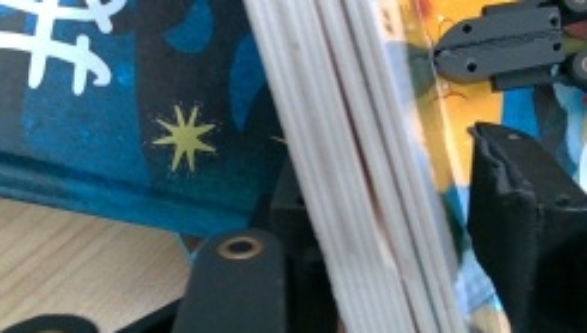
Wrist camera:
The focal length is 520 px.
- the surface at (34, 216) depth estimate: 6.3 inches
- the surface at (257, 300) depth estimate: 2.5 inches
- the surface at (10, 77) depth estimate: 5.1 inches
